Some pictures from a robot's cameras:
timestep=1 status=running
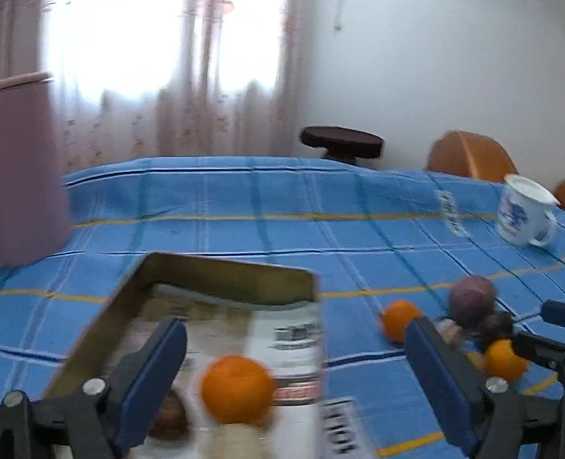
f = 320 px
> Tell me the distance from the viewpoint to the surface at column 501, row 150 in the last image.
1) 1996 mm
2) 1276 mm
2)
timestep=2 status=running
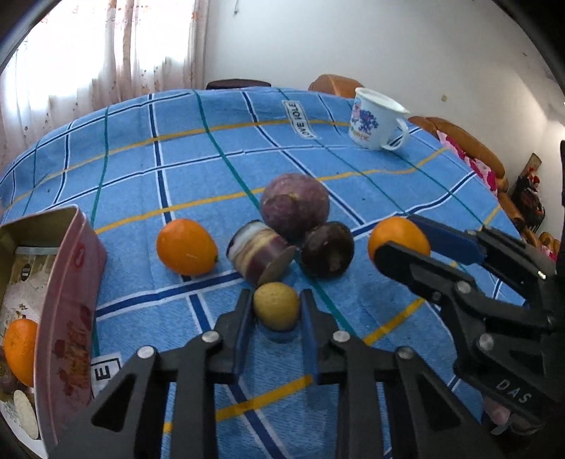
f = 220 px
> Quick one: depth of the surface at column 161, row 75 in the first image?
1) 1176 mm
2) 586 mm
1)
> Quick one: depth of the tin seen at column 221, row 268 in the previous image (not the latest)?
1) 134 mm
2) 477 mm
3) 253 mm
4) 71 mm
3)
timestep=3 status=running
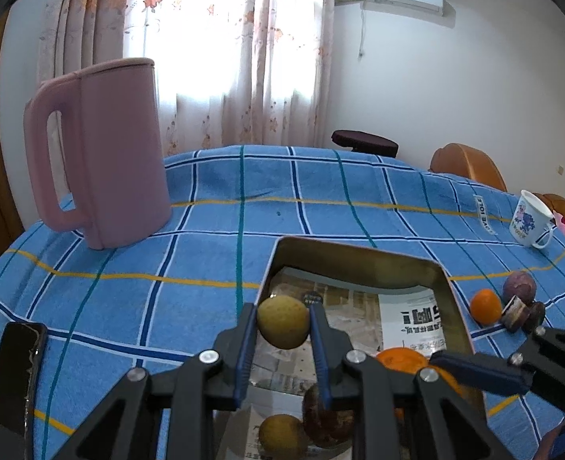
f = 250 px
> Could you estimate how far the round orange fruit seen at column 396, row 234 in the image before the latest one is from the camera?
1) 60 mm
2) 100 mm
2)
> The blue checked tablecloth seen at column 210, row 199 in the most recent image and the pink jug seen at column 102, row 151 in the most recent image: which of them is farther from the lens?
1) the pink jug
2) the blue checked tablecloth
2)
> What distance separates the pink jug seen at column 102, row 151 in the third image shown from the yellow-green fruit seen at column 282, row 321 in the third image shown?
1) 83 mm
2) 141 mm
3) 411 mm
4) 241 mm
4)
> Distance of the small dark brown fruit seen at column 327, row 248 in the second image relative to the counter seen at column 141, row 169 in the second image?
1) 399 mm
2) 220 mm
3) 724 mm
2)
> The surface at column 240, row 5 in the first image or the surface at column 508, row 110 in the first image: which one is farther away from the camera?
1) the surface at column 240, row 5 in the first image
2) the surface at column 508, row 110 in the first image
2)
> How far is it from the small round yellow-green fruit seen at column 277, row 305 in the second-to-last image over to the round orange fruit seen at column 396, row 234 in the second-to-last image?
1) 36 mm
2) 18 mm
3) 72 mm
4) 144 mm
3)
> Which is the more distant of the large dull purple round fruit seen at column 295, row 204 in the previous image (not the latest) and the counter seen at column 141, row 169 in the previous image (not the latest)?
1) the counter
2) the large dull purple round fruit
1)
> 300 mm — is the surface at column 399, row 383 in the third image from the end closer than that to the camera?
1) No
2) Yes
2)
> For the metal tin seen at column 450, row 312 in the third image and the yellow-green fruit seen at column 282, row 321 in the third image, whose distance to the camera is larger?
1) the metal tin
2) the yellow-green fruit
1)
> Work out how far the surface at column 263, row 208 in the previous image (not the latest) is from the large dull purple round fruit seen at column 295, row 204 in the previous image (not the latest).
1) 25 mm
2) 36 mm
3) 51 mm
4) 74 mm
1)
